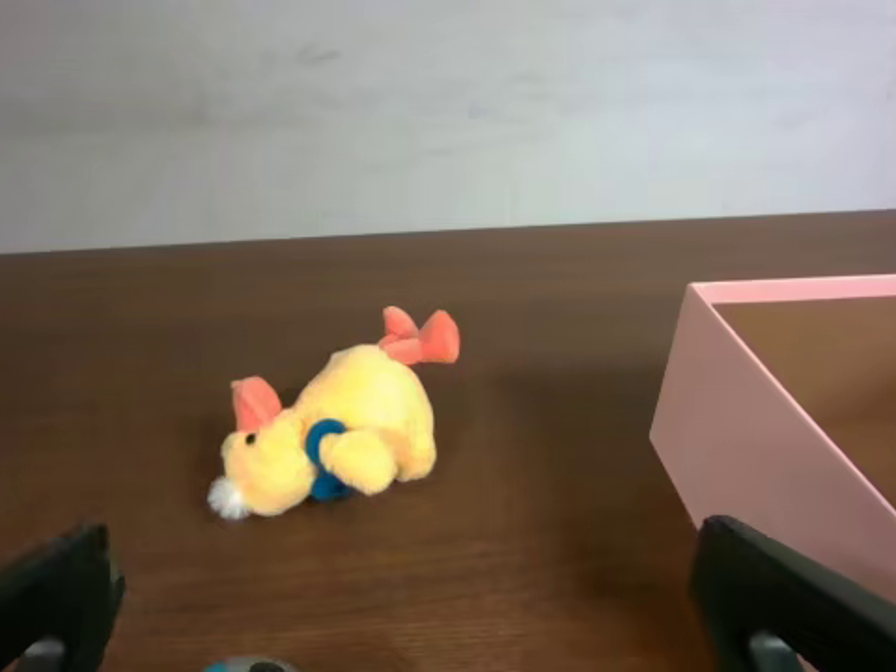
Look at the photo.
Fingertips: closer than 10 centimeters to the yellow plush duck located at (320, 448)? Return a boolean.

false

